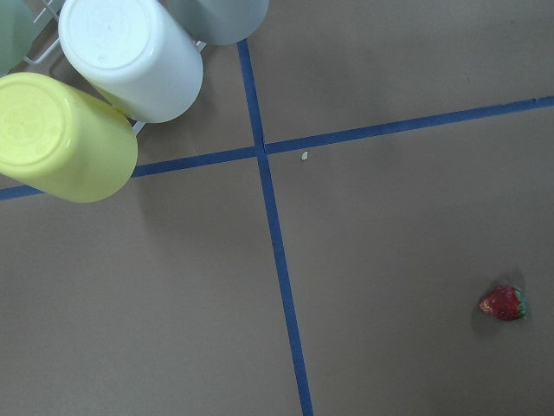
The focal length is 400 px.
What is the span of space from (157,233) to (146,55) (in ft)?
0.605

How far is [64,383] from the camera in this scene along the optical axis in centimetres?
36.0

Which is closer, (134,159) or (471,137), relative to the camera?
(134,159)

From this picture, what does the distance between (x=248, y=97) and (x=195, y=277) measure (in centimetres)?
17.3

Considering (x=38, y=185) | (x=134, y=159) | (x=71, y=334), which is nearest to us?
(x=38, y=185)

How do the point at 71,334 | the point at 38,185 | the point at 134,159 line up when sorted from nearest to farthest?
the point at 38,185
the point at 134,159
the point at 71,334

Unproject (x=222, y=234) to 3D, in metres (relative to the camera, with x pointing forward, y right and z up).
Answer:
(0.368, -0.051, -0.022)

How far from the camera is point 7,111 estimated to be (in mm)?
209

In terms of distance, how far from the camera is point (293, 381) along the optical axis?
36.7 centimetres

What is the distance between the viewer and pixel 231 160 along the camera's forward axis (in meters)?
0.370

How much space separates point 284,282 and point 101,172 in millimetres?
187

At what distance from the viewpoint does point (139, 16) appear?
216 millimetres

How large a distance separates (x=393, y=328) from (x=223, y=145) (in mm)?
230

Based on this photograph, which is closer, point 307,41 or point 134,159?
point 134,159

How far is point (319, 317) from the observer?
1.213 feet

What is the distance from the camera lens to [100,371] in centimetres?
36.1

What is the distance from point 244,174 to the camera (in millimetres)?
370

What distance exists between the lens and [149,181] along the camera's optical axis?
1.204ft

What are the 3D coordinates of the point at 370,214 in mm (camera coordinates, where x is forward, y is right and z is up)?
(374, 87, -4)

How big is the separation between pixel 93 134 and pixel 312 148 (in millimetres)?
198

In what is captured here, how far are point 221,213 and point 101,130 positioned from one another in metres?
0.147

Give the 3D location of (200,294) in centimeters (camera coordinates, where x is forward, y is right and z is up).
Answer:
(36.6, -7.0, -7.6)
